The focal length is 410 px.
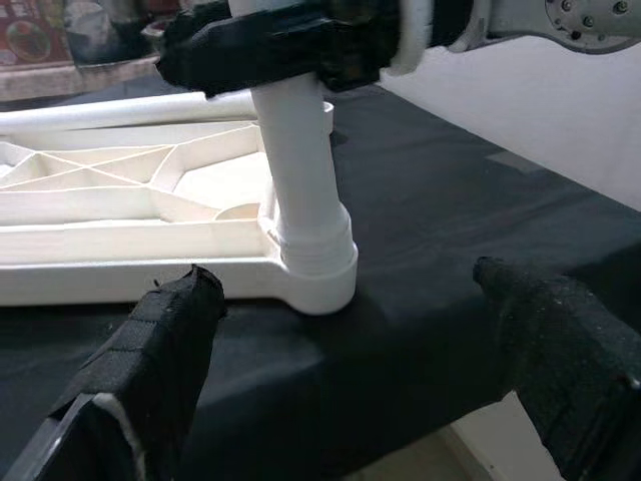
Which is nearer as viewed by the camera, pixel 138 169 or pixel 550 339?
pixel 550 339

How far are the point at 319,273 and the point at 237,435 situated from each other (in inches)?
4.05

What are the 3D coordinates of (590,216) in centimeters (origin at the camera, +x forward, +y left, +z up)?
(35.2, -23.2, 1.8)

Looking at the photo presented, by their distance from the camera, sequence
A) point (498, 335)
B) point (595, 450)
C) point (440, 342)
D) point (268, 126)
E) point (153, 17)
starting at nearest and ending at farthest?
1. point (595, 450)
2. point (498, 335)
3. point (268, 126)
4. point (440, 342)
5. point (153, 17)

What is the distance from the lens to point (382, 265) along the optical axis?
31.5cm

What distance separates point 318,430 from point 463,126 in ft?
1.563

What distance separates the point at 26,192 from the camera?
1.250 feet

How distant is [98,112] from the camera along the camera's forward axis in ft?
1.683

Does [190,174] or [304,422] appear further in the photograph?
[190,174]

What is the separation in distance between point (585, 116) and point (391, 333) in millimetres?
334

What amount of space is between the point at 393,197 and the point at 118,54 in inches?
38.69

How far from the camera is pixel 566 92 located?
429 mm

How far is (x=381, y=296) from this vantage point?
28.6cm

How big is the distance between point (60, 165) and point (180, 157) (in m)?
0.130

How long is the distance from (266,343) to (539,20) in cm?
22.5

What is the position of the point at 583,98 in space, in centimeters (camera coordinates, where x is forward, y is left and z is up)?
(41.5, -26.7, 14.2)

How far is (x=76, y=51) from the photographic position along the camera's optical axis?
3.315 feet

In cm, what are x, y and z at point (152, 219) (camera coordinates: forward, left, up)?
(37.7, 15.7, 1.6)

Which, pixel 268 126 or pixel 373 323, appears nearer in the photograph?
pixel 268 126

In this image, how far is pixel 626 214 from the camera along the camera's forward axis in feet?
1.150

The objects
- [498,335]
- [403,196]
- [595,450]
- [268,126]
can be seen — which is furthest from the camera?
[403,196]

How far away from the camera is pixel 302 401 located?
9.17 inches

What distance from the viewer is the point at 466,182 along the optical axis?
0.417 m
